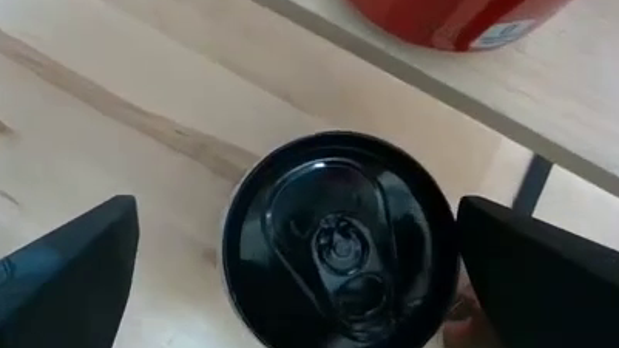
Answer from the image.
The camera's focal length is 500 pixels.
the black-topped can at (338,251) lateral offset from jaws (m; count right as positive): 0.007
